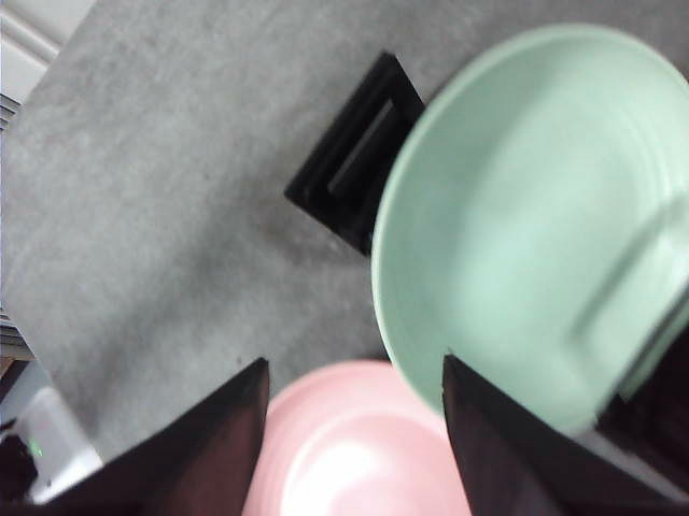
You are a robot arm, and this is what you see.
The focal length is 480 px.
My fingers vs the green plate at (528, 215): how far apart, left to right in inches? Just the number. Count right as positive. 3.6
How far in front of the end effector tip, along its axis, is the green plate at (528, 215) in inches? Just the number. 5.5
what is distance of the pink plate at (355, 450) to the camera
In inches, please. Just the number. 13.2
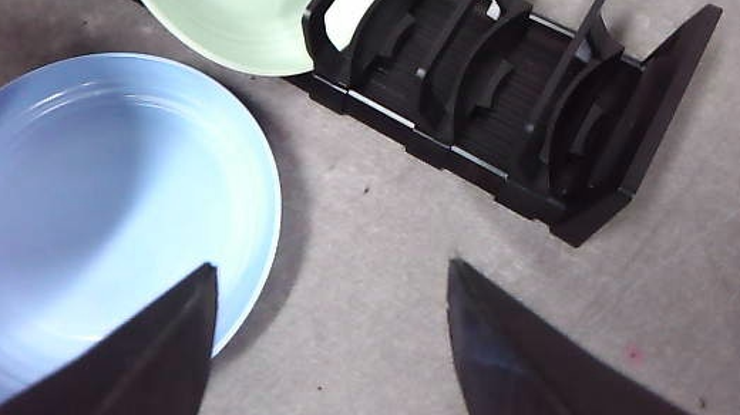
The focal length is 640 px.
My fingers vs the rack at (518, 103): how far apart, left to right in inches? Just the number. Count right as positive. 4.4
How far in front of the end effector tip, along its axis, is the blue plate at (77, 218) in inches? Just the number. 8.4
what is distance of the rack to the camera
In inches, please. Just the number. 15.0
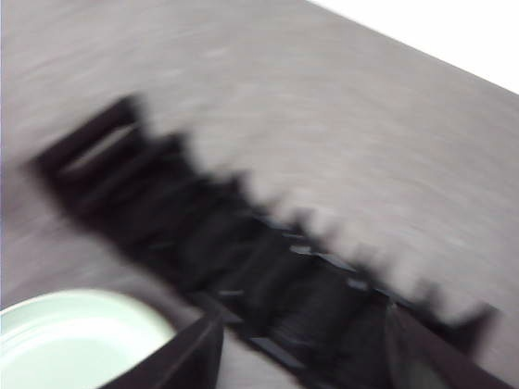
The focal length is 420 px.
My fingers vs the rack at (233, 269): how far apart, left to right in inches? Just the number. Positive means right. -2.5
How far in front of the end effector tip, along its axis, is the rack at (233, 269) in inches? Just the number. 9.1
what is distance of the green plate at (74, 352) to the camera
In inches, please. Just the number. 13.9
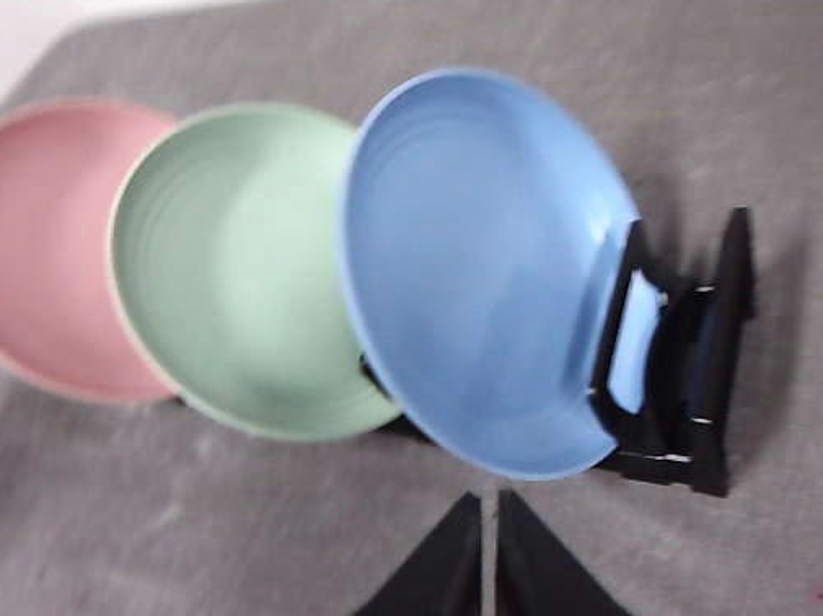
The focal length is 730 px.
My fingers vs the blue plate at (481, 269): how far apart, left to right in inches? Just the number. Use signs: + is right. -0.1
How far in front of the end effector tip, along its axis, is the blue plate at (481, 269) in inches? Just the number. 9.8
